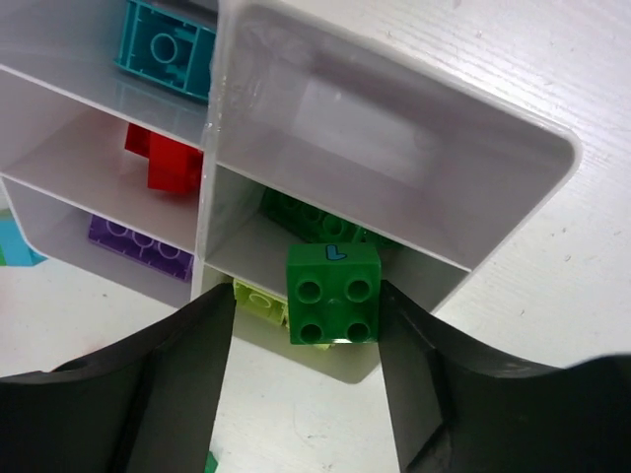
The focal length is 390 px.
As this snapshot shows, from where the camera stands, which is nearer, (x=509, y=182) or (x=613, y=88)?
(x=509, y=182)

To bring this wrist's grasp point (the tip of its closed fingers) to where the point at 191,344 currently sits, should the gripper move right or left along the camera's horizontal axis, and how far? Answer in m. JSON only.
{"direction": "left", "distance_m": 0.027}

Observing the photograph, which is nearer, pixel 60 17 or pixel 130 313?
pixel 60 17

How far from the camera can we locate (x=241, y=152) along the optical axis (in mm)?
142

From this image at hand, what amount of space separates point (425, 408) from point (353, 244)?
0.256 feet

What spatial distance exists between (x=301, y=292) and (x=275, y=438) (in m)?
0.230

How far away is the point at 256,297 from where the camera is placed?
0.218 m

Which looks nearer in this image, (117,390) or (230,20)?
(117,390)

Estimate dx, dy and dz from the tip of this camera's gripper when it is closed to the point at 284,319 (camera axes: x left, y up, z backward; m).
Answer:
(0.014, -0.027, -0.073)

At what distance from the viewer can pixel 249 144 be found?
0.496 feet

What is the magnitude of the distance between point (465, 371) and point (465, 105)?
0.235 ft

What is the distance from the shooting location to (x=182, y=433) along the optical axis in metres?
0.094

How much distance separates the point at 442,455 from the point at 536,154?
0.270 feet

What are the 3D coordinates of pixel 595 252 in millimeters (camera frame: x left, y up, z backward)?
(-168, -8, -234)

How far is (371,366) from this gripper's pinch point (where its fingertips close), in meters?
0.068

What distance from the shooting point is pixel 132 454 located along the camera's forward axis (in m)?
0.070

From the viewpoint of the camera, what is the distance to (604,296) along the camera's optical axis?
0.242 metres

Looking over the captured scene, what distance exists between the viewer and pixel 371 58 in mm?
100

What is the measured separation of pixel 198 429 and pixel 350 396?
0.677 ft

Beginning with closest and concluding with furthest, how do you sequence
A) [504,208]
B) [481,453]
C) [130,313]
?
[481,453], [504,208], [130,313]

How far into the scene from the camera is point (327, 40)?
0.099 meters

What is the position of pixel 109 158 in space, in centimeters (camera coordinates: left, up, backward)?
(11.7, 4.6, -21.7)

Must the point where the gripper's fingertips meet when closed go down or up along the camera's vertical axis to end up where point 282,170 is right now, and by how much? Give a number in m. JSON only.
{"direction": "up", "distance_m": 0.044}

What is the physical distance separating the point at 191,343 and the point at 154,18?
161mm

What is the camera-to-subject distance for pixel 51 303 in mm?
299

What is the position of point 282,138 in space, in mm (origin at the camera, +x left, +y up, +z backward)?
(19, 55, -211)

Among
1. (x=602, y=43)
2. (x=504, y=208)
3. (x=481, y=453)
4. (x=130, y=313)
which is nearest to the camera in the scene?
(x=481, y=453)
